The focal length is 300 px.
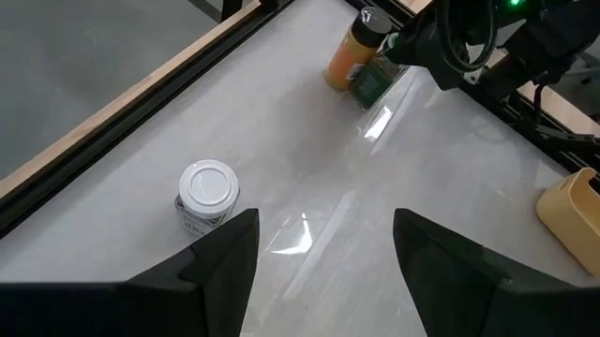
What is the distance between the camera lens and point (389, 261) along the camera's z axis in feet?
1.221

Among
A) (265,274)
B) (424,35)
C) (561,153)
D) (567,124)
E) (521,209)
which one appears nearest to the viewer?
(424,35)

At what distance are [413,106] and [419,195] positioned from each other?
15.5cm

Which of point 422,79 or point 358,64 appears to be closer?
point 358,64

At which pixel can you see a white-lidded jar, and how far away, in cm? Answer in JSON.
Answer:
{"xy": [208, 192], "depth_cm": 23.2}

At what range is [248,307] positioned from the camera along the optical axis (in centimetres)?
30.8

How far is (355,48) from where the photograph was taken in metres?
0.389

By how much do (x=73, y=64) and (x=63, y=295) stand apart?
1.600m

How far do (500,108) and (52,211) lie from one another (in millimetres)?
655

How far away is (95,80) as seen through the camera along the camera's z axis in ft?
4.114

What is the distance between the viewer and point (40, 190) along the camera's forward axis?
0.283 meters

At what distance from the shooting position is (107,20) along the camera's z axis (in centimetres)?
137.9

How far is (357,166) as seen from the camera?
41.3 centimetres

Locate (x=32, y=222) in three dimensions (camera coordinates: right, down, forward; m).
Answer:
(-0.252, 0.048, 0.281)

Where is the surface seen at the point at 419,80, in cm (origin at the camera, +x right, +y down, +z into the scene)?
(20.2, -15.5, 51.9)

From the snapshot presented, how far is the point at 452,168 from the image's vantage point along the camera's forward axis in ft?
1.520

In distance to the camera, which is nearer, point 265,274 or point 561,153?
point 265,274

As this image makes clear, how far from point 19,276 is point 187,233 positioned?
142mm
